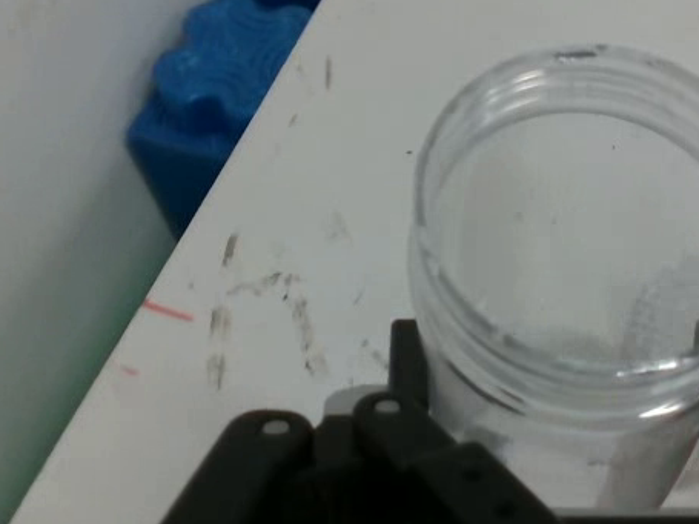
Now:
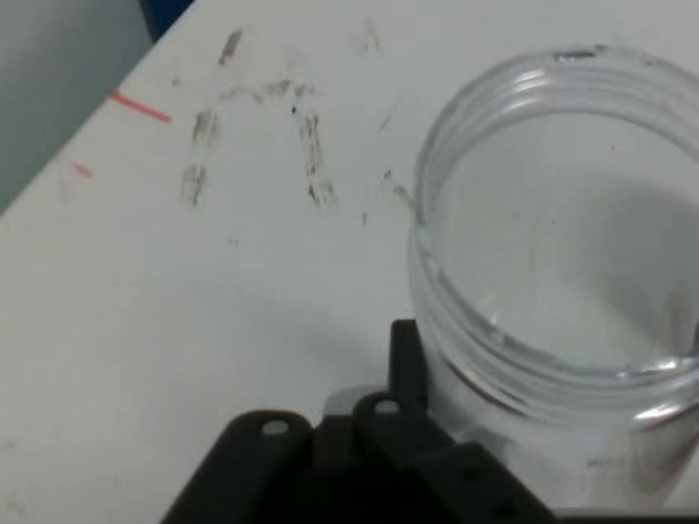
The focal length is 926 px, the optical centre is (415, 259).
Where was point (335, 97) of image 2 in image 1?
[317, 282]
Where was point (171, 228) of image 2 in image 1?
[203, 410]
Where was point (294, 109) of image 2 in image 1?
[285, 297]
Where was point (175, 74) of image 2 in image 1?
[190, 278]
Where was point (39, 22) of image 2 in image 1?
[66, 221]
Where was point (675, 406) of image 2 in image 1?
moved
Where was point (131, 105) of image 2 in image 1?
[159, 310]
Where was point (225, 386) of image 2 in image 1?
out of view
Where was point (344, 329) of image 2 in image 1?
hidden
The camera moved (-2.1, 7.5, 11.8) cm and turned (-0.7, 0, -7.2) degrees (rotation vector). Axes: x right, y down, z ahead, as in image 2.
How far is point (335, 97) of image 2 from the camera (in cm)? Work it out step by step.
Match in image 1: (317, 282)
Lens distortion: small
Without the rotation = (317, 282) rotated by (0.7, 0, 7.2) degrees = (316, 258)
Shift in y = 258 - 97 = 161 px
Pixels from centre = 258 - 259 = -1 px
Depth = (focal length * move down - pixels from centre * move ahead) / shift = (926 * 7.5 - (-1) * 11.8) / 161 = (6945 - (-11.8)) / 161 = 6956.8 / 161 = 43.2 cm
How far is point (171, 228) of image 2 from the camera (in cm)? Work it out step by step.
Match in image 1: (203, 410)
Lens distortion: small
Without the rotation = (203, 410) rotated by (0.7, 0, 7.2) degrees = (187, 371)
Shift in y = 371 - 228 = 143 px
Pixels from centre = 371 - 259 = 112 px
Depth = (focal length * move down - pixels from centre * move ahead) / shift = (926 * 7.5 - 112 * 11.8) / 143 = (6945 - 1321.6) / 143 = 5623.4 / 143 = 39.3 cm
